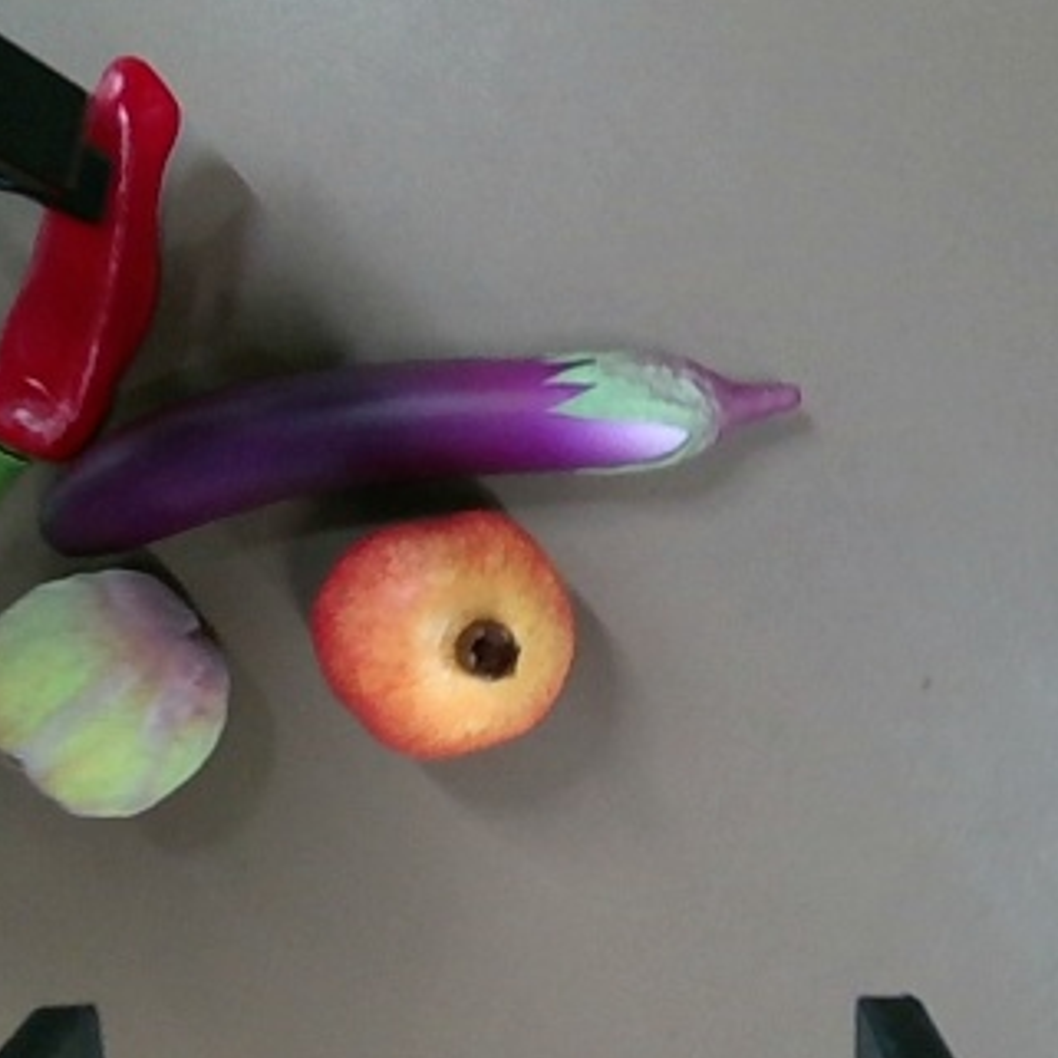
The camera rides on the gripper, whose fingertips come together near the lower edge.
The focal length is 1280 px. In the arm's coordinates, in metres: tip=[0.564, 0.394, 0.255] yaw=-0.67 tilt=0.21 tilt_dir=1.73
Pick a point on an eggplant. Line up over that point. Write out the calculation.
Eggplant: at (360, 426)
Going straight down, the gripper lands at: (647, 763)
Error right in the picture ≈ -0.083 m
Error up in the picture ≈ 0.108 m
Picture right, in the arm's axes = (cos(yaw), sin(yaw)) = (cos(-0.67), sin(-0.67)) = (0.784, -0.621)
Picture up, in the arm's axes = (-sin(yaw), cos(yaw)) = (0.621, 0.784)
Move = error right × picture right + error up × picture up = -0.083 × (0.784, -0.621) + 0.108 × (0.621, 0.784) = (0.002, 0.136) m
New position = tip + move = (0.564, 0.394) + (0.002, 0.136) = (0.566, 0.530) m
Length of the move = √(0.002² + 0.136²) = 0.136 m
Lined up before moving (within 0.02 m)? 0.136 ≥ 0.02, so no
